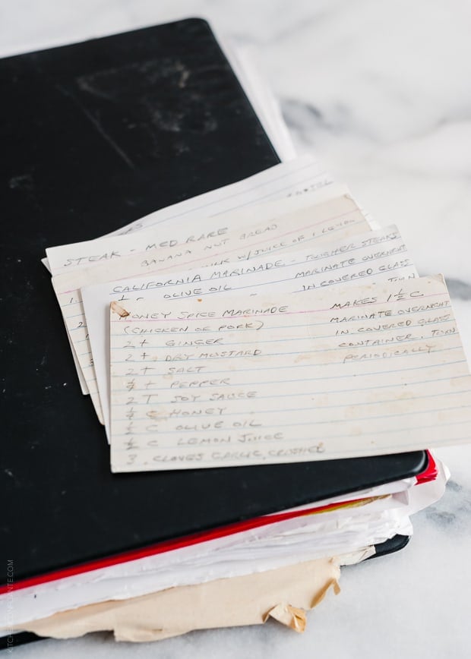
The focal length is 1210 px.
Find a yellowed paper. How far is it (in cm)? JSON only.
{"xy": [203, 606], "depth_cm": 41.5}
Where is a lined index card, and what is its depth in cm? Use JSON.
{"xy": [251, 282], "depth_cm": 45.1}
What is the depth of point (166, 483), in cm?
40.7
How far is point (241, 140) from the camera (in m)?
0.518
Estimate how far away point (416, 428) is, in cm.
41.0
